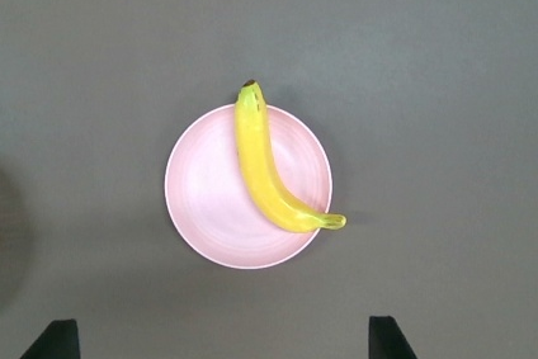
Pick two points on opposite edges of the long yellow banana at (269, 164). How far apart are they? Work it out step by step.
Physical size ≈ 16.7 cm
Opposite edges: (234, 110), (313, 230)
Apparent size = sqrt((313 - 234)^2 + (230 - 110)^2) = 144 px
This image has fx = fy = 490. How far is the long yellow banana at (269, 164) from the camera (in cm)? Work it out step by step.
Distance = focal length * physical size / apparent size = 490 * 16.7 / 144 = 56.8 cm
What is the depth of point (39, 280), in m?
0.618
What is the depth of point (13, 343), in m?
0.622
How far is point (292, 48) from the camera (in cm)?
59.8
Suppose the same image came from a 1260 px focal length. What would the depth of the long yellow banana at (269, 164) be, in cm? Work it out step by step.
Distance = focal length * physical size / apparent size = 1260 * 16.7 / 144 = 146.1 cm
